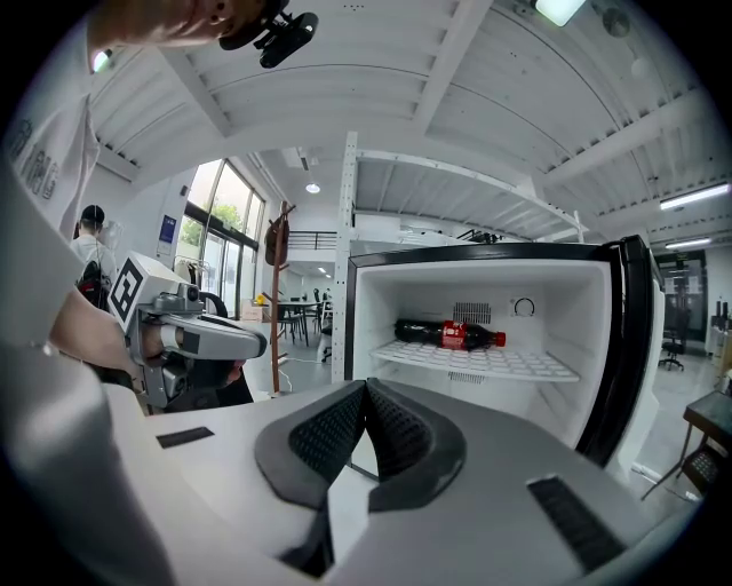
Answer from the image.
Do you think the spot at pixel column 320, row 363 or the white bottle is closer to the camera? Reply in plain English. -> I'd need a view that shows the white bottle, and this one doesn't.
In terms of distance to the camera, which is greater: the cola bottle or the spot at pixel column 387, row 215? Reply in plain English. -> The spot at pixel column 387, row 215 is farther.
